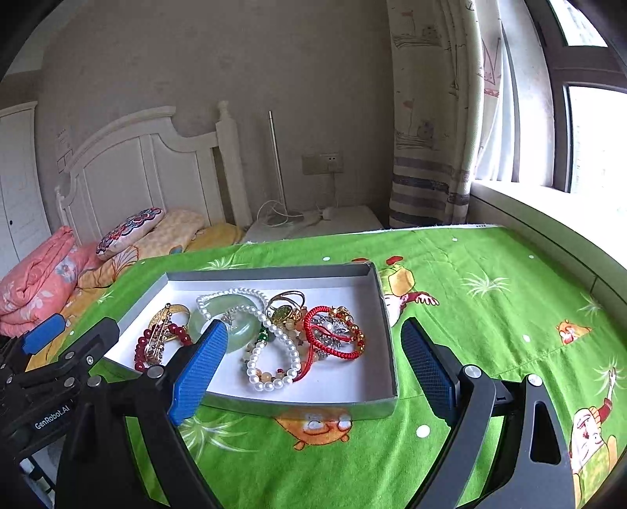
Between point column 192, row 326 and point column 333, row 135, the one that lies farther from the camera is point column 333, row 135.
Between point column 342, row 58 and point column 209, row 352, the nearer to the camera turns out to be point column 209, row 352.
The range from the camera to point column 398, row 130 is 68.4 centimetres.
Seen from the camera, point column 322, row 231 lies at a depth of 83.1 centimetres.
